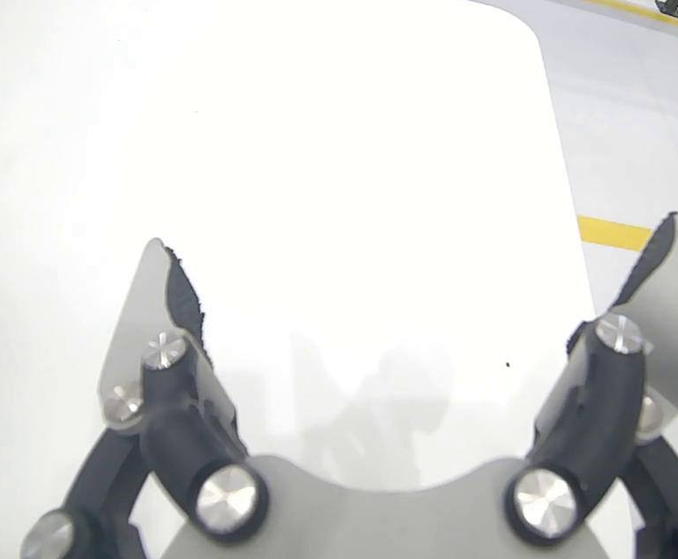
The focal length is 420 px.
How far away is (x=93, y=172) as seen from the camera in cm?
25.5

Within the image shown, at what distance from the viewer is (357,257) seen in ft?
0.797

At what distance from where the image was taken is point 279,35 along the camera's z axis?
0.322 metres

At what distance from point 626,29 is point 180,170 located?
2425 millimetres

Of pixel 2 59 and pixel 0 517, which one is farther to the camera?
pixel 2 59

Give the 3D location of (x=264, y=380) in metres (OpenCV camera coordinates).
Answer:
(-0.034, 0.047, 0.212)

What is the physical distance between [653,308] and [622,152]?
1699 mm

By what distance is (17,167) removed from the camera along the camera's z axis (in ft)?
0.829

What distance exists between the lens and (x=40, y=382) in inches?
8.11

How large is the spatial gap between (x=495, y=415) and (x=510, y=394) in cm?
1.4

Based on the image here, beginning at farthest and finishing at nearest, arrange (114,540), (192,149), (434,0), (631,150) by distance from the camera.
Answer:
(631,150)
(434,0)
(192,149)
(114,540)

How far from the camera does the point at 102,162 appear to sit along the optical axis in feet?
0.849

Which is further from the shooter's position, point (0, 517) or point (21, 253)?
point (21, 253)

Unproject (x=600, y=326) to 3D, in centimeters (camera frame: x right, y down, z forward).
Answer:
(5.1, 1.0, 7.8)

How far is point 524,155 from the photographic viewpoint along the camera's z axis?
288mm

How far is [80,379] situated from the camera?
208 millimetres

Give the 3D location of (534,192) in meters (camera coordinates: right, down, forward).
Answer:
(0.136, -0.060, 0.274)

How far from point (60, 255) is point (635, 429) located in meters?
0.258

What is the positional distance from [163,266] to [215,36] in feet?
0.930

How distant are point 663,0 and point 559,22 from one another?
833mm

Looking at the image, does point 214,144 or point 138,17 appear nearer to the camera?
point 214,144

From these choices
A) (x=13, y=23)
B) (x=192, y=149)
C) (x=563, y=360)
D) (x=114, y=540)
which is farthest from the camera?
(x=13, y=23)

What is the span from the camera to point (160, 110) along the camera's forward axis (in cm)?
27.9
